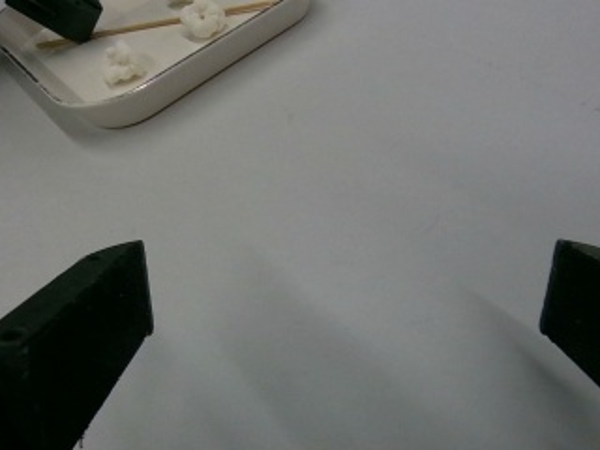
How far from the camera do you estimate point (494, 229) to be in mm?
125

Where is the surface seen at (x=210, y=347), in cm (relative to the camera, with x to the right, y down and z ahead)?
(-2.5, 3.5, 11.6)

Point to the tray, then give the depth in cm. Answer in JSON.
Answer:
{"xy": [192, 75], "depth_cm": 18.5}

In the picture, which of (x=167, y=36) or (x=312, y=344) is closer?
(x=312, y=344)

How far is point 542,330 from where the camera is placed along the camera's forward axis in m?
0.102

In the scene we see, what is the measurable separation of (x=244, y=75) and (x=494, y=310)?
15.0cm

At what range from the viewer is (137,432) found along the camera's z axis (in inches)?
4.14

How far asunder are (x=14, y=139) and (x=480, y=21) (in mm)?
230

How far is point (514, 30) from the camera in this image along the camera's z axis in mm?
184

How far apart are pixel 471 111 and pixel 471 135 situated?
0.046 ft

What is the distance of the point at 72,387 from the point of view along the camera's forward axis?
0.064 m

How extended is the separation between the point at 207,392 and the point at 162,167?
93mm

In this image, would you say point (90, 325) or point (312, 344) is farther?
point (312, 344)

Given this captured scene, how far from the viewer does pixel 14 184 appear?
0.569 ft

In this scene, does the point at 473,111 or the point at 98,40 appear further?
the point at 98,40

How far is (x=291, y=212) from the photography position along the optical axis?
0.462 ft

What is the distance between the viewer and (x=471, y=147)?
146 millimetres

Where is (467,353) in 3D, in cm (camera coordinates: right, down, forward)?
(4.3, 3.3, 10.4)

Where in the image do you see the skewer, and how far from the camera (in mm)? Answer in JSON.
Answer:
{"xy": [154, 23], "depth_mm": 236}
